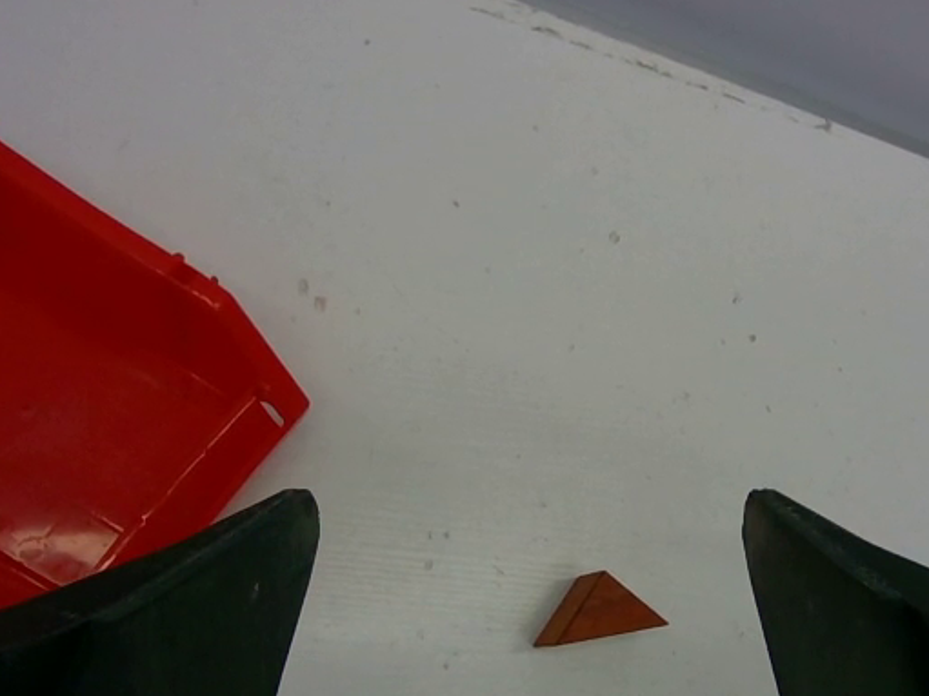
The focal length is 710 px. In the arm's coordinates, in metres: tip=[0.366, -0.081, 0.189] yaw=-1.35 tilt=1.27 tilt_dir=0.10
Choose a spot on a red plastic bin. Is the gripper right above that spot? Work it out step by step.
Red plastic bin: pixel (128, 393)
Where the gripper would land: (378, 636)
Gap right in the picture ~ -0.117 m
Gap up in the picture ~ 0.094 m
Picture right, in the arm's axes = (cos(yaw), sin(yaw)) = (cos(-1.35), sin(-1.35)) = (0.219, -0.976)
Picture up, in the arm's axes = (-sin(yaw), cos(yaw)) = (0.976, 0.219)
Move = gap right * picture right + gap up * picture up = -0.117 * (0.219, -0.976) + 0.094 * (0.976, 0.219) = (0.066, 0.135) m
Target = tip + move = (0.366, -0.081) + (0.066, 0.135) = (0.432, 0.054) m
Distance to move = sqrt(0.066**2 + 0.135**2) = 0.150 m
Lined up (within 0.02 m)? 0.150 >= 0.02, so no
